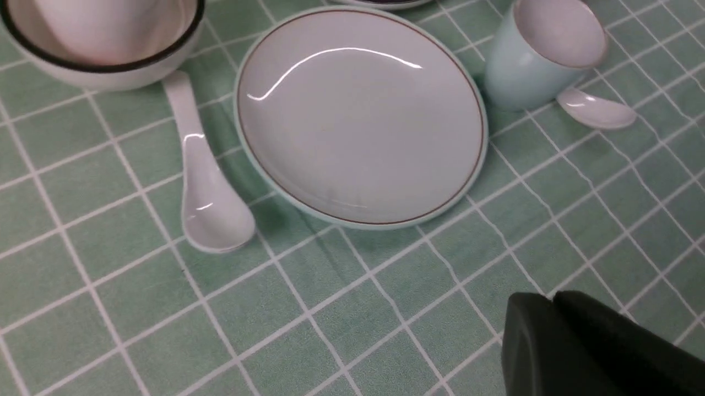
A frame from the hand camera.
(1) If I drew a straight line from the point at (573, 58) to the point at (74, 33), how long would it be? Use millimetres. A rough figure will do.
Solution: Approx. 326 millimetres
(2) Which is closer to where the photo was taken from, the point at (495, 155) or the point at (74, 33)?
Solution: The point at (74, 33)
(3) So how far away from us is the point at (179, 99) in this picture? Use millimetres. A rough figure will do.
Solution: Approx. 323 millimetres
